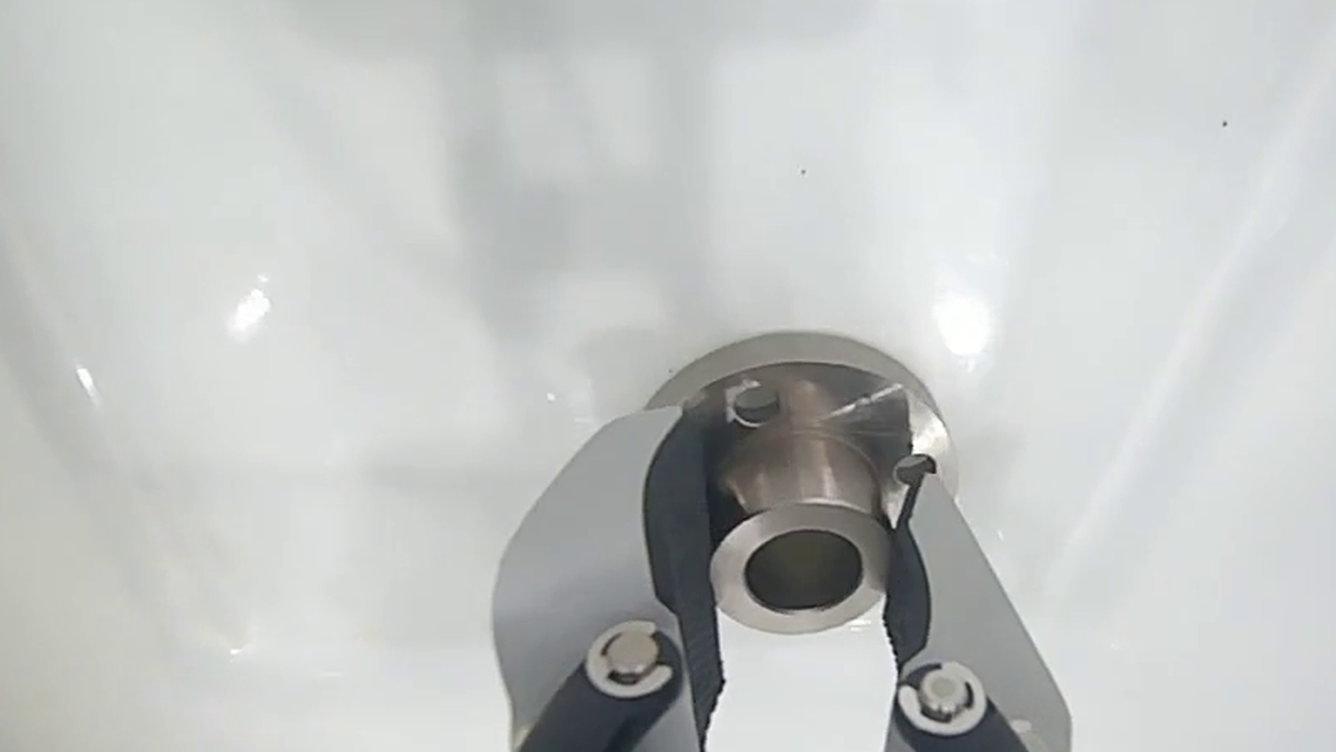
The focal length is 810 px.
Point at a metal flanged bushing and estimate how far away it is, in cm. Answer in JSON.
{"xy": [812, 422], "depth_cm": 12.8}
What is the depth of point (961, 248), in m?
0.12
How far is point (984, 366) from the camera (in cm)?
13.2
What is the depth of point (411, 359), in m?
0.12
